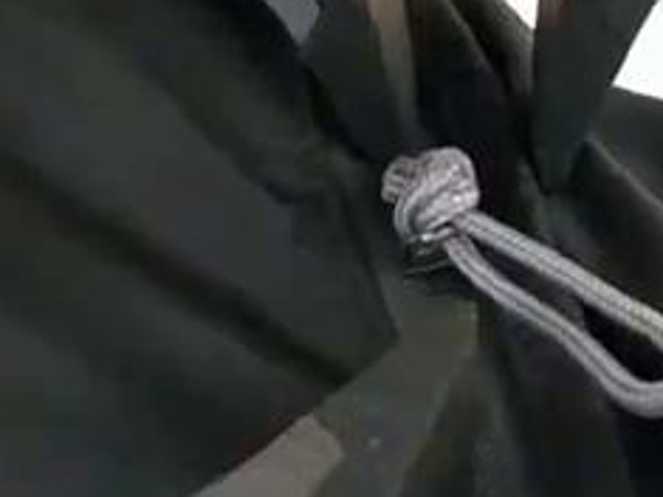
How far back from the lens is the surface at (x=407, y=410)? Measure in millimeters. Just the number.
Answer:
76
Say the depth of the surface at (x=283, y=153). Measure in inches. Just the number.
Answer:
6.1
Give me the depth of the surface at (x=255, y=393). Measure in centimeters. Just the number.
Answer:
14.2
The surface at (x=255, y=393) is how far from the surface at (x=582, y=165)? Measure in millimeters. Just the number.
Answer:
62
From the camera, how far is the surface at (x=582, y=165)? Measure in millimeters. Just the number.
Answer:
143
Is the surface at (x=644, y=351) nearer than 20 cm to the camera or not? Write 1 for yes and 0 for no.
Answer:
1
